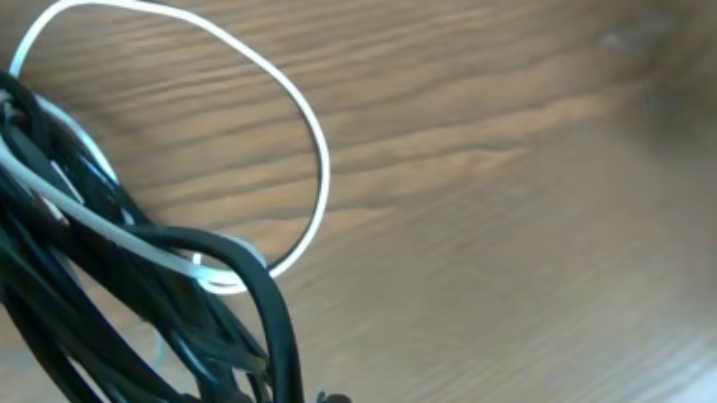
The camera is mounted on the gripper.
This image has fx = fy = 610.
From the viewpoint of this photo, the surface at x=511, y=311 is 0.328 m away.
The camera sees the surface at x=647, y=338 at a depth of 0.371 m.
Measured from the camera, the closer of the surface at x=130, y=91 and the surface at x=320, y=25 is the surface at x=130, y=91.
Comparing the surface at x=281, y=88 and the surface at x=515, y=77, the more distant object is the surface at x=515, y=77.
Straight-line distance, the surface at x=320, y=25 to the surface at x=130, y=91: 0.105 m.
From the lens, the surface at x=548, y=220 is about 0.355 m away.
